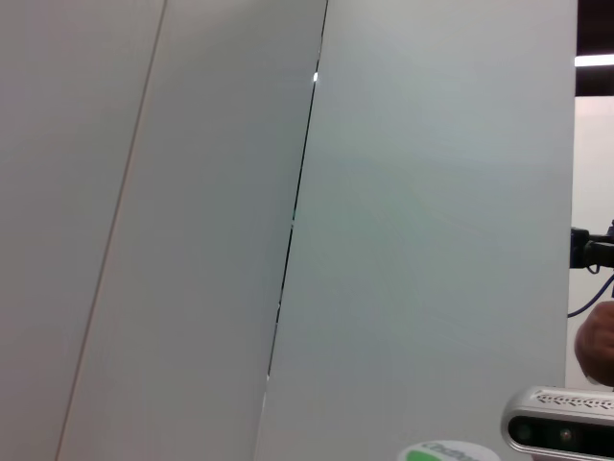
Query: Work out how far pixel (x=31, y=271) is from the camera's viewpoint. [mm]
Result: 439
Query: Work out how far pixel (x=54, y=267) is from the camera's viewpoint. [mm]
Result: 460
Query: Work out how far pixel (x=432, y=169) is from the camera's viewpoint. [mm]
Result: 880
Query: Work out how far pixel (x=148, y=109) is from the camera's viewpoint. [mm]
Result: 559
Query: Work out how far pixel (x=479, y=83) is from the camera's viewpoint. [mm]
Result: 895
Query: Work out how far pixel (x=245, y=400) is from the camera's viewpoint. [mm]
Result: 804
